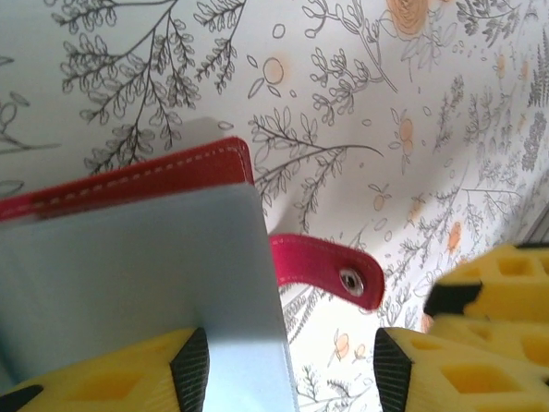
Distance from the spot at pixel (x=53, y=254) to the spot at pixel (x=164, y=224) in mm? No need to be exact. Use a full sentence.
The straight-line distance between the spot at pixel (x=164, y=224) and the spot at pixel (x=53, y=254) is 24 millimetres.
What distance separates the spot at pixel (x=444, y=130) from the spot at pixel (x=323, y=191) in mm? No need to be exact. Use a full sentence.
A string stretched from the spot at pixel (x=444, y=130) to the spot at pixel (x=323, y=191) would measure 113 millimetres.
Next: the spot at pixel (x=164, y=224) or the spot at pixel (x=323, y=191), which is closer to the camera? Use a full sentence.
When the spot at pixel (x=164, y=224) and the spot at pixel (x=323, y=191) are compared by distance to the camera, the closer is the spot at pixel (x=164, y=224).
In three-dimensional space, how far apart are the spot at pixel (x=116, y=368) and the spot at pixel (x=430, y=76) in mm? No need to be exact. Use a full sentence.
The estimated distance from the spot at pixel (x=430, y=76) to the spot at pixel (x=116, y=368) is 202 millimetres.
